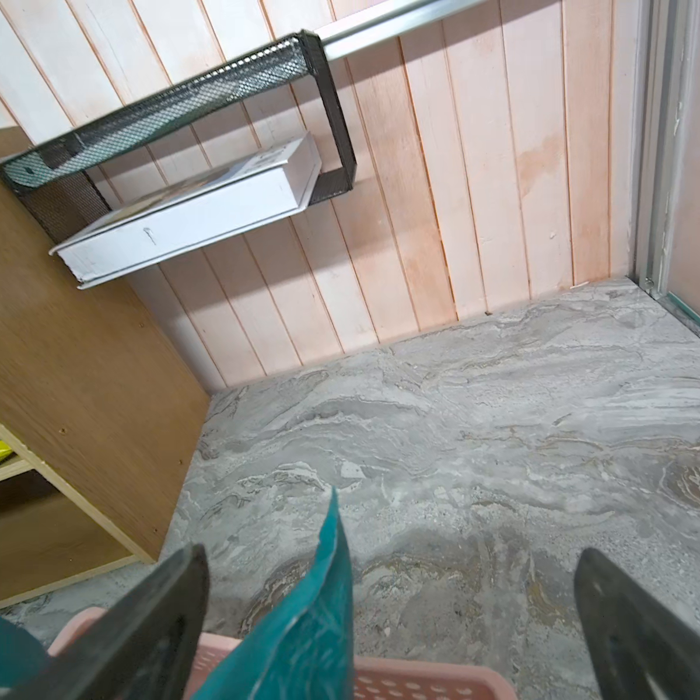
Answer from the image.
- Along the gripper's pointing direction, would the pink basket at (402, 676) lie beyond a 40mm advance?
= yes
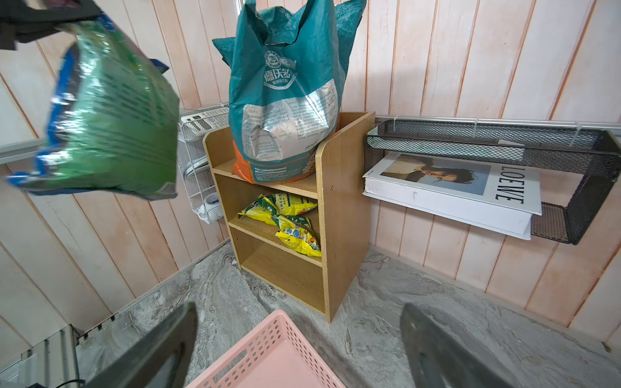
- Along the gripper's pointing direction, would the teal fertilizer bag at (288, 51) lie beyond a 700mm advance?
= no
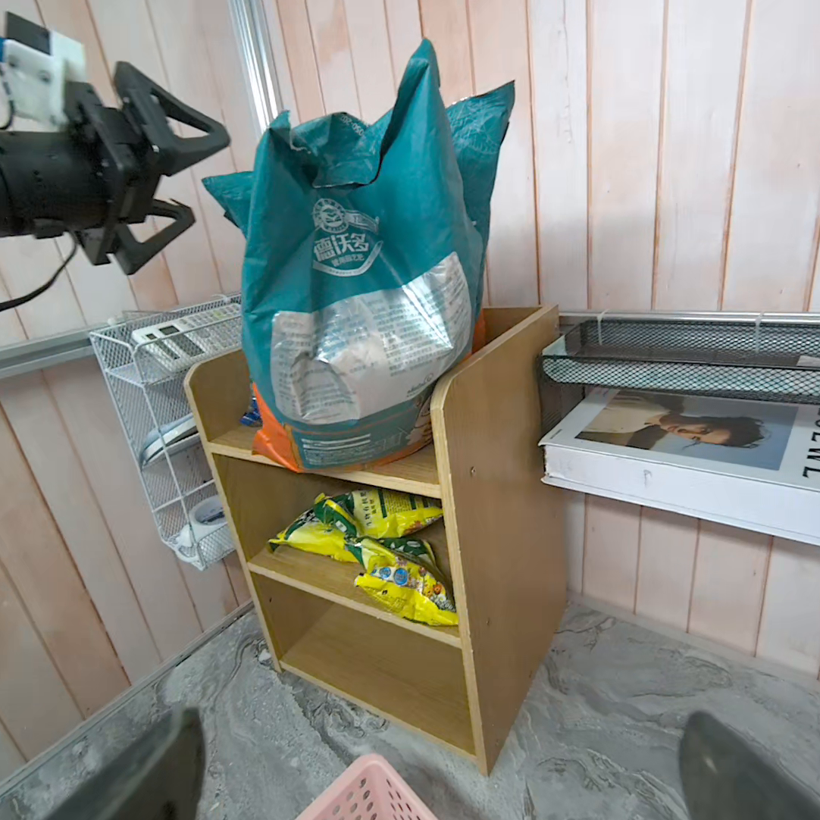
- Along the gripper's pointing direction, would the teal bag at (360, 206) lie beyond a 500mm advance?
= no
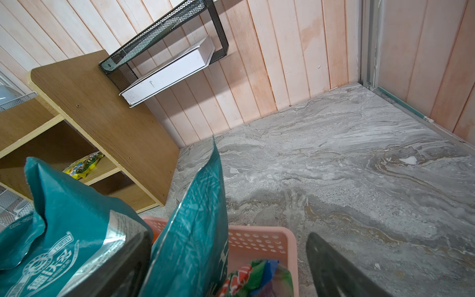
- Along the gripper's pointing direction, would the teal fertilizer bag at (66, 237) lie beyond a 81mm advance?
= no
